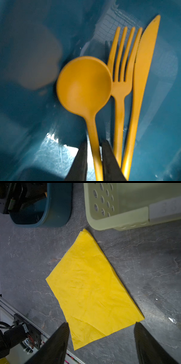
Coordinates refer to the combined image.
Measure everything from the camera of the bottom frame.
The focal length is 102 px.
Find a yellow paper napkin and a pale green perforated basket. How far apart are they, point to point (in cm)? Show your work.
Yellow paper napkin: at (91, 289), depth ≈ 22.8 cm
Pale green perforated basket: at (119, 219), depth ≈ 9.7 cm
Difference in the image plane ≈ 9.5 cm
Depth difference = 22.8 - 9.7 = 13.1 cm
Total distance = √(difference in the image plane² + depth difference²) = √(9.5² + 13.1²) = 16.2 cm
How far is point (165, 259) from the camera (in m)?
0.155
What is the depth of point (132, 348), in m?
0.199
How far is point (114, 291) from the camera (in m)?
0.200
